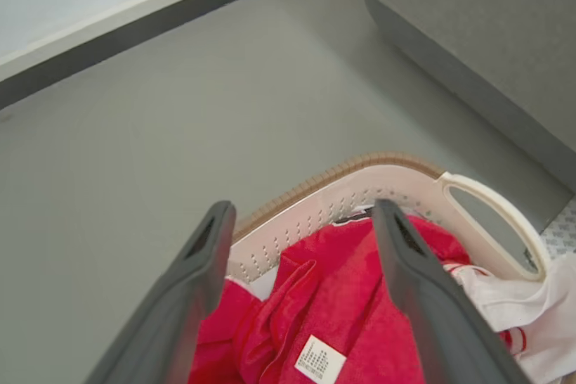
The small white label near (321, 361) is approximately 0.032 metres in width.
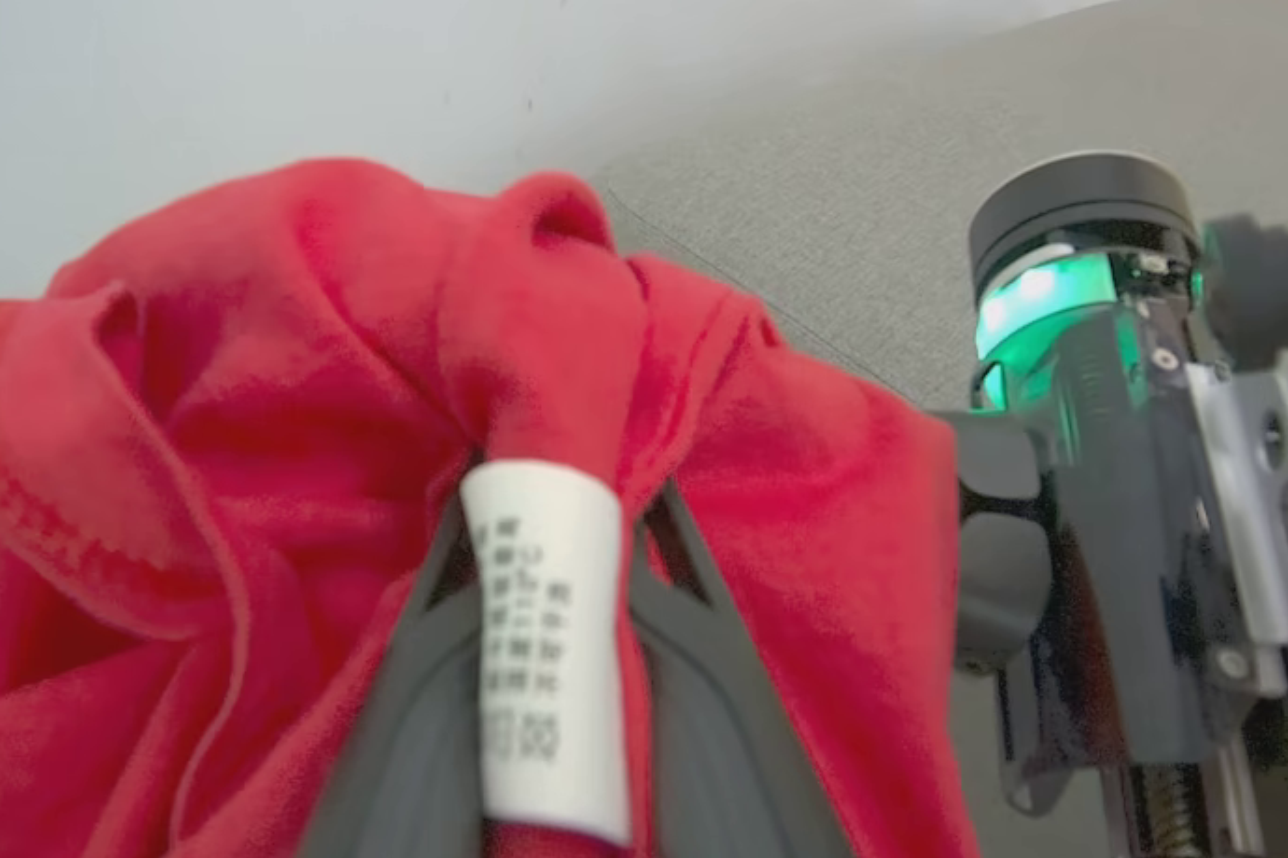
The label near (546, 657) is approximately 0.011 metres in width.
